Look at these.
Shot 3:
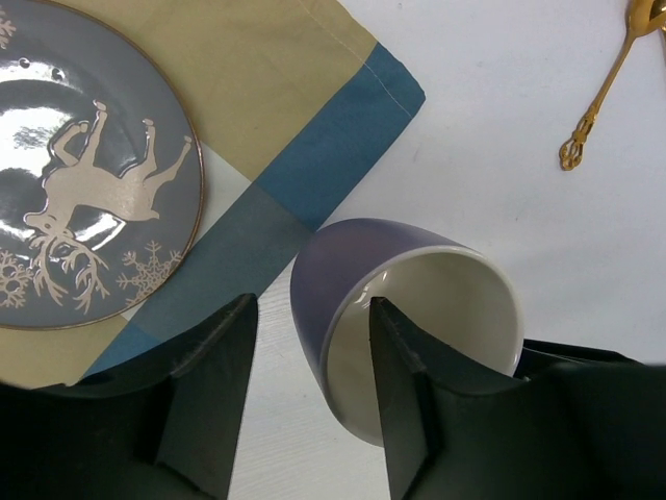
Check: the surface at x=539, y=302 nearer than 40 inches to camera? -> Yes.
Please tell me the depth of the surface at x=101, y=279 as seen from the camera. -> In this image, the depth of the surface at x=101, y=279 is roughly 11.5 inches.
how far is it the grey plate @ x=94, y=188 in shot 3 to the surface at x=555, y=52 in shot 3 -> The distance of the grey plate @ x=94, y=188 in shot 3 from the surface at x=555, y=52 in shot 3 is about 15.7 inches.
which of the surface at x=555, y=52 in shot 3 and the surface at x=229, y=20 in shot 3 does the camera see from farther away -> Between the surface at x=555, y=52 in shot 3 and the surface at x=229, y=20 in shot 3, the one lying at greater depth is the surface at x=555, y=52 in shot 3.
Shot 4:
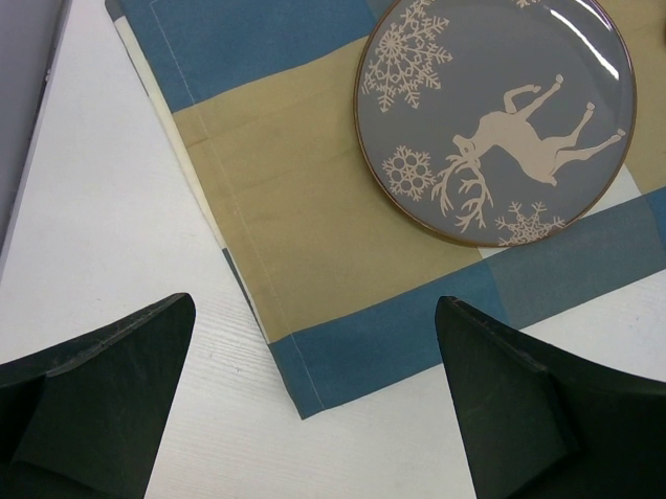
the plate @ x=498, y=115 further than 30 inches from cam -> No.
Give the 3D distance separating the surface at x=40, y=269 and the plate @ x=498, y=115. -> Between the surface at x=40, y=269 and the plate @ x=498, y=115, the distance is 14.9 inches.
